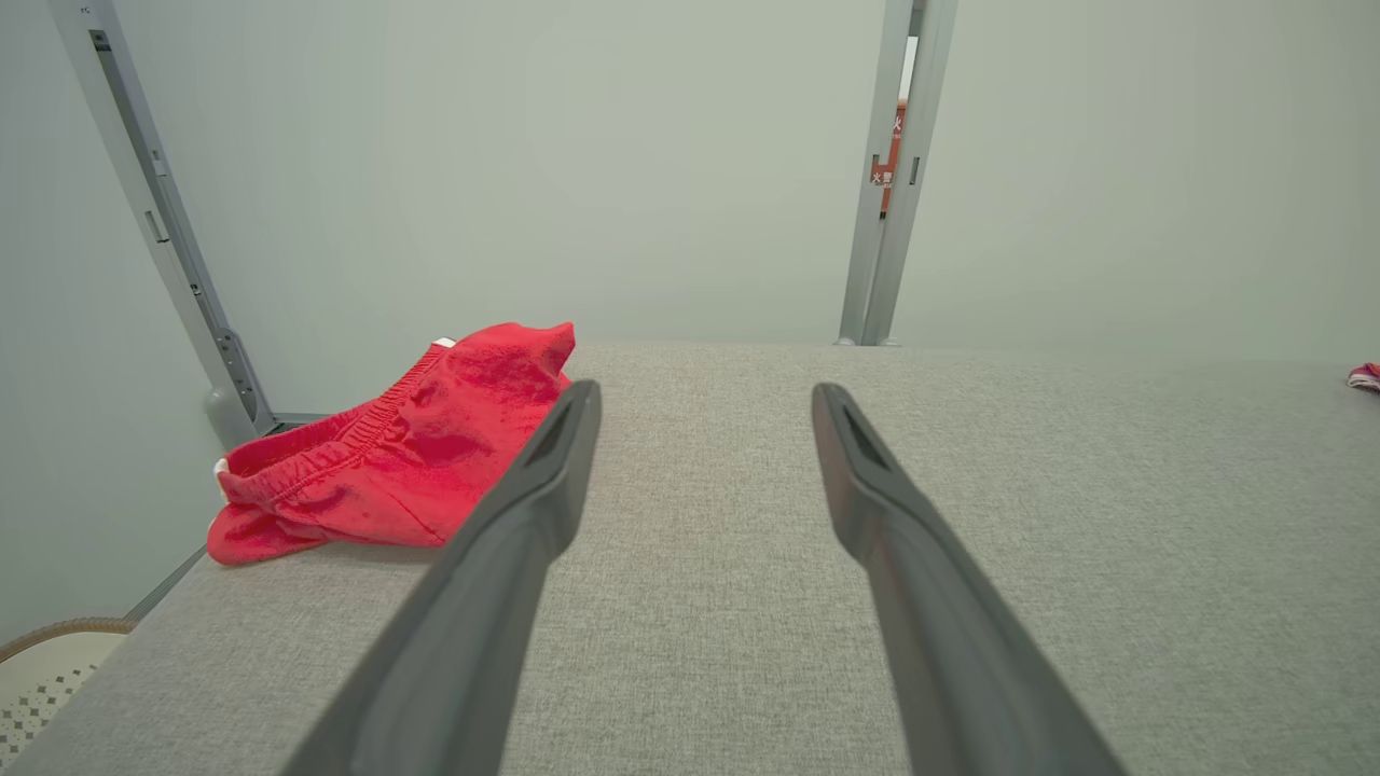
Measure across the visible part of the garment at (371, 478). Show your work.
Real span ≈ 20.2 cm
Edges: (218, 560), (564, 377)
Span in pixels = √((564 - 218)² + (560 - 377)²) = 391 px
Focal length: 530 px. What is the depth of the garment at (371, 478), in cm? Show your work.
Distance = focal length × real span / span in pixels = 530 × 20.2 / 391 = 27.4 cm
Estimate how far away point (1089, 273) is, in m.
0.733
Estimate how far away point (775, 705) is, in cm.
20.0
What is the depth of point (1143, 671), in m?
0.207
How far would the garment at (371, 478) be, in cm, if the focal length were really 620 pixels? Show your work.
Distance = focal length × real span / span in pixels = 620 × 20.2 / 391 = 32.0 cm
